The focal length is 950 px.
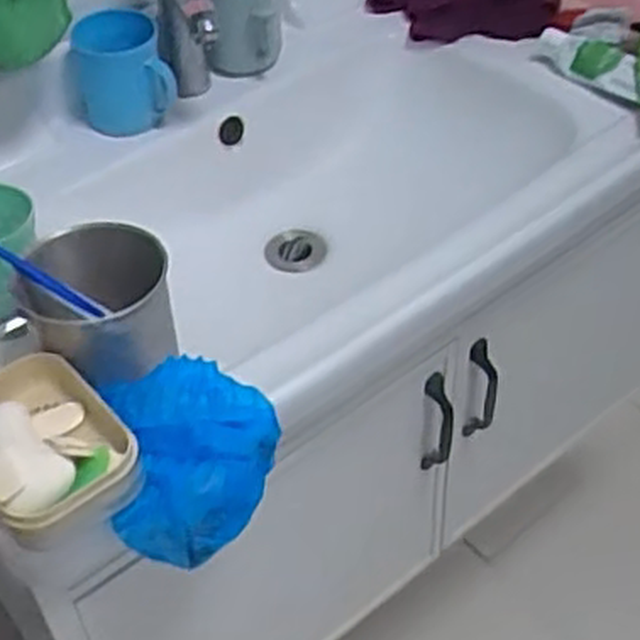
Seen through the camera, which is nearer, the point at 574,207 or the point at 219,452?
the point at 219,452

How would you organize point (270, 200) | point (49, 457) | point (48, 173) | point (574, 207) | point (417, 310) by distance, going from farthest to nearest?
point (270, 200)
point (48, 173)
point (574, 207)
point (417, 310)
point (49, 457)

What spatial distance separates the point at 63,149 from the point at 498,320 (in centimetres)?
41.1

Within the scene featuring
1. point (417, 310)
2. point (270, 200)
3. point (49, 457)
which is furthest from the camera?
point (270, 200)

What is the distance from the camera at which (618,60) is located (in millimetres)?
872

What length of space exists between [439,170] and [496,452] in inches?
11.34

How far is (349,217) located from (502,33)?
23.6 cm

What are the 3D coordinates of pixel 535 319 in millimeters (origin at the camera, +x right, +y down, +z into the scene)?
(191, -1, 861)

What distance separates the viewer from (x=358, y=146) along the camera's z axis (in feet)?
3.149

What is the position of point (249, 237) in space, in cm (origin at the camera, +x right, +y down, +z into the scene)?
(-7.0, -8.1, 93.7)

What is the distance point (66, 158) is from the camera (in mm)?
834

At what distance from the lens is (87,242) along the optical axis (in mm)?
663

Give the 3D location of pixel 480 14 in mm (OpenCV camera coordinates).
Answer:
(157, -300, 934)

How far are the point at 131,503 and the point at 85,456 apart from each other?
39 mm

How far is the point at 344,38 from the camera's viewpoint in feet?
3.163

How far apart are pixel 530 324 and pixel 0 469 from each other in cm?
49.2

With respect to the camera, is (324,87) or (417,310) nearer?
(417,310)

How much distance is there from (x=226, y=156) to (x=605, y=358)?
1.443 feet

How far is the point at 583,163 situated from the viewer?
81.2cm

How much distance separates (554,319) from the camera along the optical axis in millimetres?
883

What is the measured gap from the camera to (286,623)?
857 millimetres

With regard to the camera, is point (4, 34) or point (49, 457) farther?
point (4, 34)

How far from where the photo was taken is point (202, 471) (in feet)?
1.833
